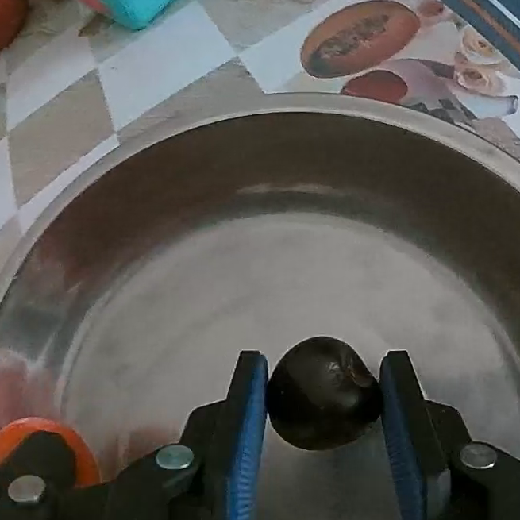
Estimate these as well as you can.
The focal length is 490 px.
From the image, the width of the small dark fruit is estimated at 1.1 inches.
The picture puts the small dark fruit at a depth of 4.3 inches.
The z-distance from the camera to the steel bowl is 6.5 inches.
